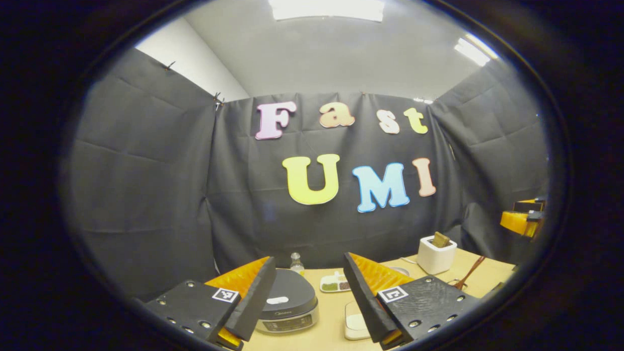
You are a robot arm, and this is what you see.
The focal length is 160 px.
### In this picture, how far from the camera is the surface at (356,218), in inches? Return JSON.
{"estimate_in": 34.9}

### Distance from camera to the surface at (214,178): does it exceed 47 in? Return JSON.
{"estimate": false}

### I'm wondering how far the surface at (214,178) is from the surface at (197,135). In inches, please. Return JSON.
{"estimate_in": 14.6}

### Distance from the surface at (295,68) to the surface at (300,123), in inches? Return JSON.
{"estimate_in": 72.1}

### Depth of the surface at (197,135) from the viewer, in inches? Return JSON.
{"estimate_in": 34.2}

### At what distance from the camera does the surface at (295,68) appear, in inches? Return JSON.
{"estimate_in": 80.0}

